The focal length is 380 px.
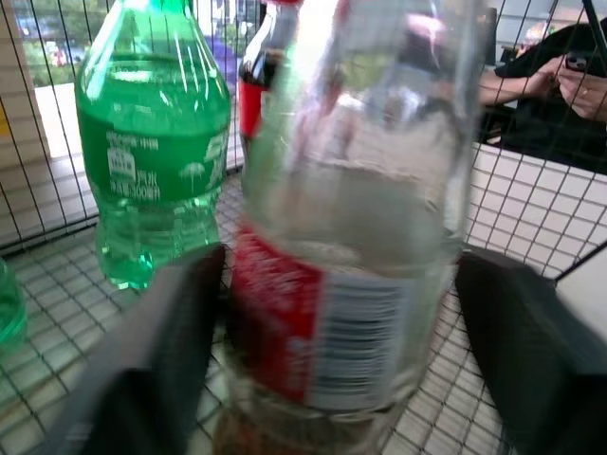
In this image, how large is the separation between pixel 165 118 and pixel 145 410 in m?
0.110

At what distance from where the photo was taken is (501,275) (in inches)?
2.96

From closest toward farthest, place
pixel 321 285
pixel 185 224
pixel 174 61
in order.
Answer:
pixel 321 285, pixel 174 61, pixel 185 224

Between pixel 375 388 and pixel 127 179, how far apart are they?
0.416 ft

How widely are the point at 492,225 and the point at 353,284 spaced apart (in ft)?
0.928

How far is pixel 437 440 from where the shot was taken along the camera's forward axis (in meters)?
0.148

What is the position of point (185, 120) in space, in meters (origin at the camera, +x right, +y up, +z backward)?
(-0.046, 0.042, -0.145)

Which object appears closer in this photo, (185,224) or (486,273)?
(486,273)

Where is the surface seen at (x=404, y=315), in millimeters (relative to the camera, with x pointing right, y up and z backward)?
(18, -16, -68)

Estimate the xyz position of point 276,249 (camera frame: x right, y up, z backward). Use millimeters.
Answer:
(-5, -4, -67)

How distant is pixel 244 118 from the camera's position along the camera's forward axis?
237 mm

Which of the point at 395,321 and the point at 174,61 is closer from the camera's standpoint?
the point at 395,321

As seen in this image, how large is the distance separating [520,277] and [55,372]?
18.0 centimetres

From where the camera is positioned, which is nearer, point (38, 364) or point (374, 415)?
point (374, 415)

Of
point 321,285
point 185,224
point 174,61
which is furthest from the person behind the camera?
point 185,224

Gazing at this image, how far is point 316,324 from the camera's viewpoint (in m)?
0.067

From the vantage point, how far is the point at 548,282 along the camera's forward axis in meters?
0.071

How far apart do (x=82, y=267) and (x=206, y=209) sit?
3.81 inches

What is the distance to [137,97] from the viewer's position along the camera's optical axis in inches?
5.44

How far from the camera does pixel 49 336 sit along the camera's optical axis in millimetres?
174

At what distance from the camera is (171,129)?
143mm

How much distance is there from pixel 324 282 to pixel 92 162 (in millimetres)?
132

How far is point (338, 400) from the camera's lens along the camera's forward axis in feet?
0.232
